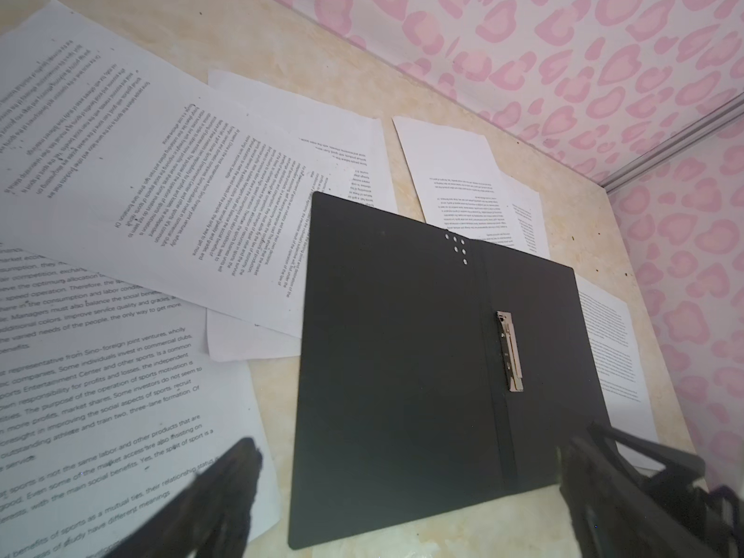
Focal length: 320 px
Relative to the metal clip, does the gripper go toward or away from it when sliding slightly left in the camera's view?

away from

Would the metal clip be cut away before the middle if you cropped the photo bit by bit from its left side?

no

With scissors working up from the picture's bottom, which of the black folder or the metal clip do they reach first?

the black folder

